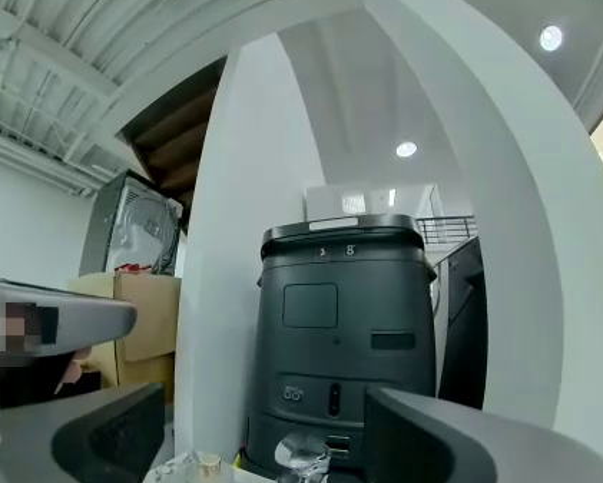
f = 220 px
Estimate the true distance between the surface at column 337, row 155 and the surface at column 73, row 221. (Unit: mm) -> About 5363 millimeters apart.
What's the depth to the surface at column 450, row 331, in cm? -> 75.0 centimeters or so.
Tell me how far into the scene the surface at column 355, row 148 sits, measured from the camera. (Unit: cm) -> Estimated at 516.0 centimeters.
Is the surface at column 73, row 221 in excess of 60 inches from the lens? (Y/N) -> Y
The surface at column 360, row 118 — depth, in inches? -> 180.0 inches from the camera.
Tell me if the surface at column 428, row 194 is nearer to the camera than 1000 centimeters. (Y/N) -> Y
